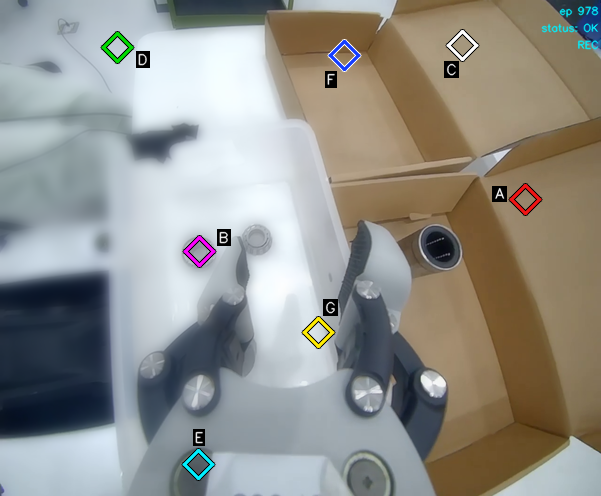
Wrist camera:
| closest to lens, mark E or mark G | mark E |
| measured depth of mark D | 44.0 in |
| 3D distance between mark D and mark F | 57.1 in |
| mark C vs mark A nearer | mark A |
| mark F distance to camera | 16.0 in |
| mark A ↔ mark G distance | 11.2 in |
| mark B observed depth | 10.6 in |
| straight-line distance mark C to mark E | 21.2 in |
